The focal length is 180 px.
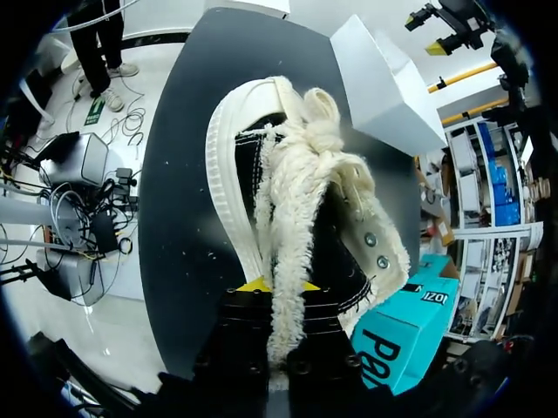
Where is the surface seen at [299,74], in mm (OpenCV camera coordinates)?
(40, -283, 316)

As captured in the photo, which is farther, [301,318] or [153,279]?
[153,279]

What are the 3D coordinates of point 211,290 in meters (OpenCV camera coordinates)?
(-0.095, 0.114, 0.221)

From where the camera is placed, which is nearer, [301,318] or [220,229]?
[301,318]

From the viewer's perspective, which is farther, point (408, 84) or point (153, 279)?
point (408, 84)

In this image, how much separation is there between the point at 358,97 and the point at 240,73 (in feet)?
0.837

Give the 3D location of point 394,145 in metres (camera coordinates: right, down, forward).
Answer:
(0.307, -0.166, 0.409)

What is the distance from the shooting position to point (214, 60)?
246 mm

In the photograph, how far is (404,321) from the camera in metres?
0.218

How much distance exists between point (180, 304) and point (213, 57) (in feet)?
1.378

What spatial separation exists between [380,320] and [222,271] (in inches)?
11.68

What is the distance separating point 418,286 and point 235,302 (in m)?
0.477

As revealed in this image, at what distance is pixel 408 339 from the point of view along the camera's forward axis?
0.193 m

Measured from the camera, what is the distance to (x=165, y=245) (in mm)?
203

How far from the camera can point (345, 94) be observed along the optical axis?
1.195 ft

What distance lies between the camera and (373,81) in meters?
0.282

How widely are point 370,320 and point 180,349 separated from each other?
1.135 ft

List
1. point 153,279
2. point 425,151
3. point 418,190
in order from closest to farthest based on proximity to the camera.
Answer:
point 153,279 → point 425,151 → point 418,190

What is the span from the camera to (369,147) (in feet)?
1.222

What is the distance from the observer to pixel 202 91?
237 mm

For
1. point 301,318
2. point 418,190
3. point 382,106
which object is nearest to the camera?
point 301,318

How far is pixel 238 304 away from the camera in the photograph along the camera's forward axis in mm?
80

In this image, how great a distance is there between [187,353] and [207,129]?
34.6 cm
